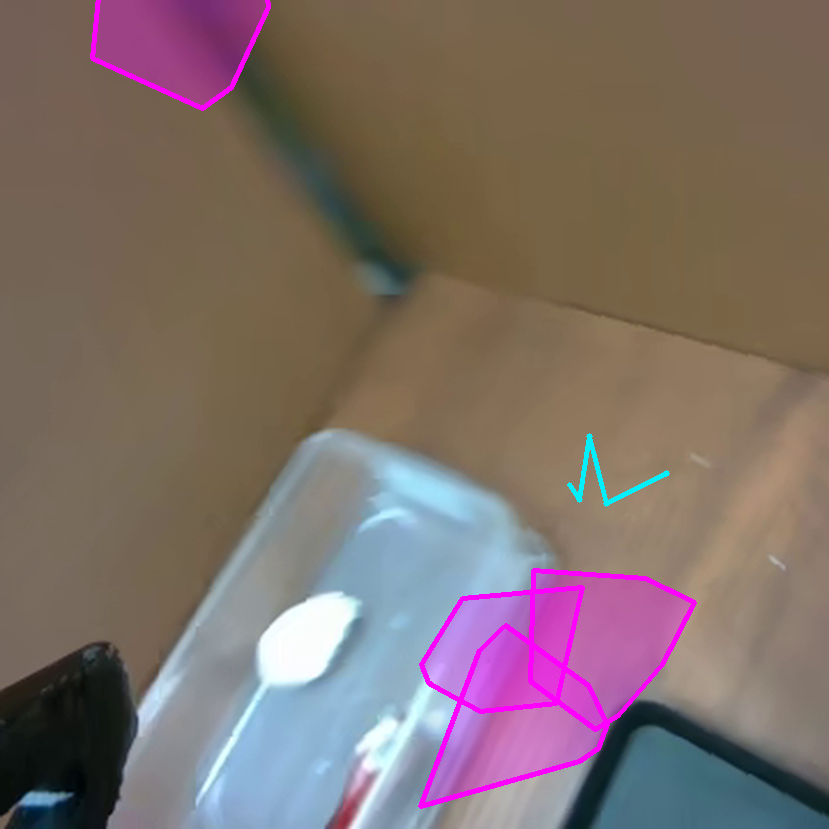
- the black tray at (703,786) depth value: 46.1 cm
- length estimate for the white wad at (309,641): 9.1 cm
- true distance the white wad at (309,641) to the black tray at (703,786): 29.6 cm
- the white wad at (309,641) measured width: 5.5 cm
